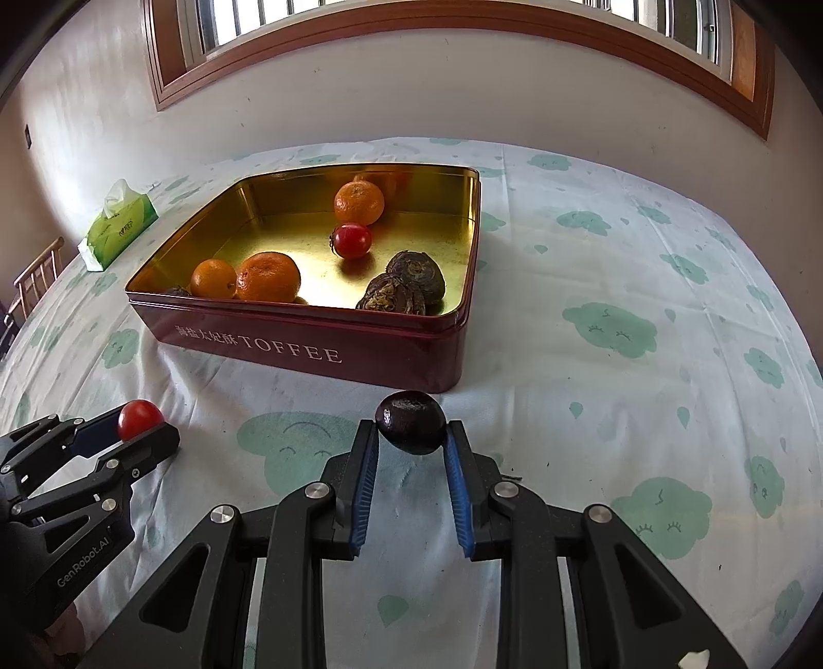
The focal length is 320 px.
> If a radar at the camera scanned the scene, which of the dark purple fruit at (410, 419) or the small red tomato at (350, 240) would give the longer echo delay?
A. the dark purple fruit
B. the small red tomato
B.
> Starting at the camera, which would the arm touch after the shorter straight move, the dark purple fruit at (410, 419) or the small red tomato at (350, 240)?
A. the small red tomato
B. the dark purple fruit
B.
